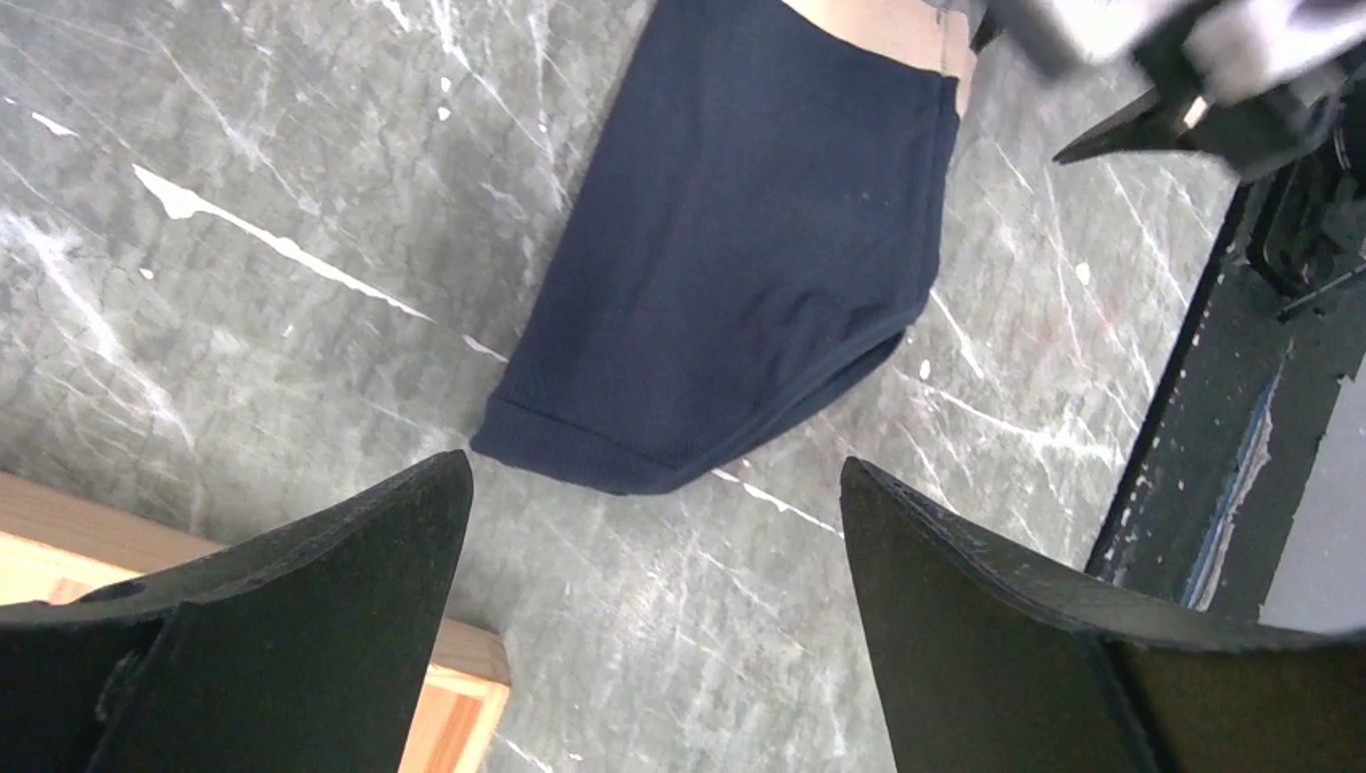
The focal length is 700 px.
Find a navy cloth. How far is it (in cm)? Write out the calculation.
Pixel: (746, 261)
Endpoints: (648, 493), (837, 39)
Apparent size = √((837 − 648)² + (493 − 39)²) = 492 px
Actual size ≈ 20.5 cm
Depth = focal length × actual size ÷ apparent size = 700 × 20.5 ÷ 492 = 29.2 cm
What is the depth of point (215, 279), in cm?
23.0
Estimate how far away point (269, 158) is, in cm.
23.4
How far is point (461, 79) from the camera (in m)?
0.253
